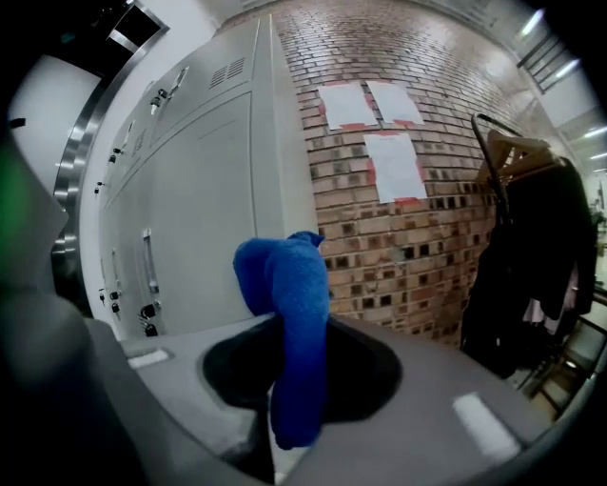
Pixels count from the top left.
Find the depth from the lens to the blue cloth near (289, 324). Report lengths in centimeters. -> 8.6 cm
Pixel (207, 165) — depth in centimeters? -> 14.1 cm
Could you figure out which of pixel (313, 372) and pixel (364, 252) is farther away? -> Pixel (364, 252)
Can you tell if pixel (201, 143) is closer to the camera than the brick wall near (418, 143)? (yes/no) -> Yes
